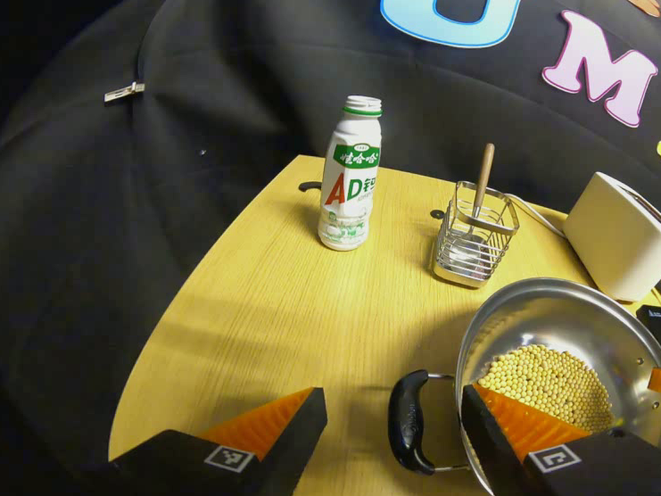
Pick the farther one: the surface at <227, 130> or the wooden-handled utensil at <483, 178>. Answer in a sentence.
Given the surface at <227, 130> and the wooden-handled utensil at <483, 178>, the farther one from the lens is the surface at <227, 130>.
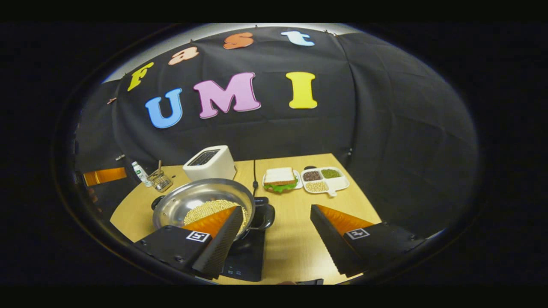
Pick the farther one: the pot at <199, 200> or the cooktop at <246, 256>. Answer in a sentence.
Given the pot at <199, 200> and the cooktop at <246, 256>, the farther one from the lens is the pot.
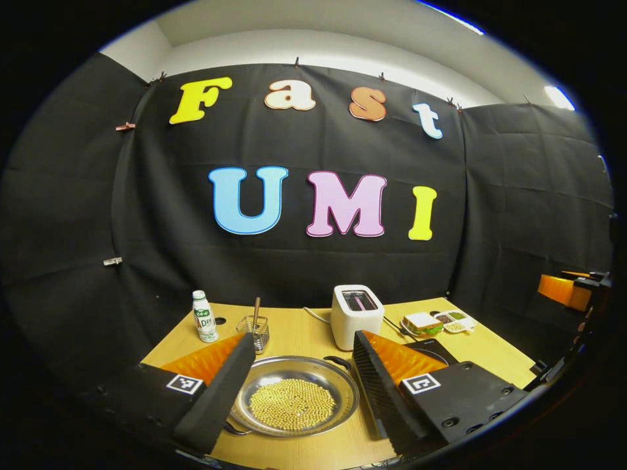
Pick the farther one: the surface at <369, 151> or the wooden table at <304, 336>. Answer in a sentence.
Given the surface at <369, 151> and the wooden table at <304, 336>, the farther one from the lens is the surface at <369, 151>.
